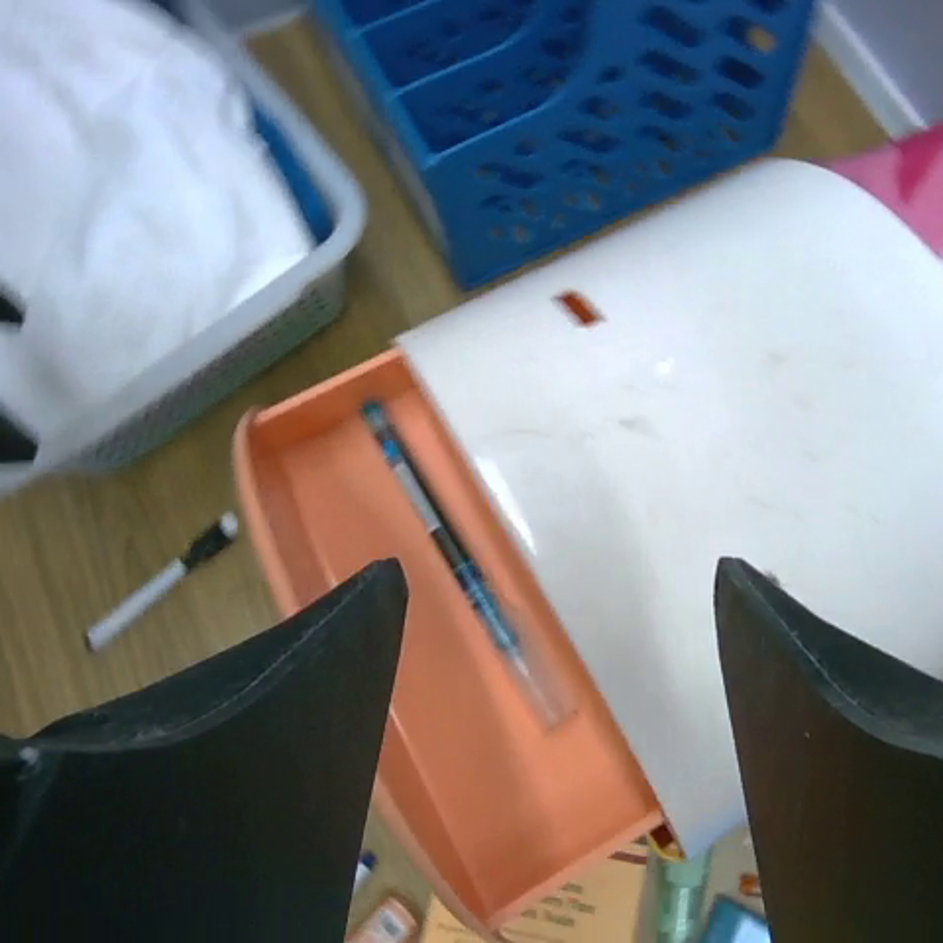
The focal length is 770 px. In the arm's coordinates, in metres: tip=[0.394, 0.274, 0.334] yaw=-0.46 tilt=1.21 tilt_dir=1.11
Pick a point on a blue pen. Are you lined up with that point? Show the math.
Blue pen: at (541, 692)
Going straight down, the gripper lands at: (569, 626)
Gap right in the picture ≈ -0.013 m
Gap up in the picture ≈ -0.012 m
Picture right, in the arm's axes = (cos(yaw), sin(yaw)) = (cos(-0.46), sin(-0.46)) = (0.896, -0.444)
Picture up, in the arm's axes = (-sin(yaw), cos(yaw)) = (0.444, 0.896)
Move = gap right * picture right + gap up * picture up = -0.013 * (0.896, -0.444) + (-0.012) * (0.444, 0.896) = (-0.017, -0.005) m
Goal = tip + move = (0.394, 0.274) + (-0.017, -0.005) = (0.377, 0.269) m
Distance to move = sqrt((-0.017)^2 + (-0.005)^2) = 0.018 m
Lined up (within 0.02 m)? 0.018 < 0.02, so yes
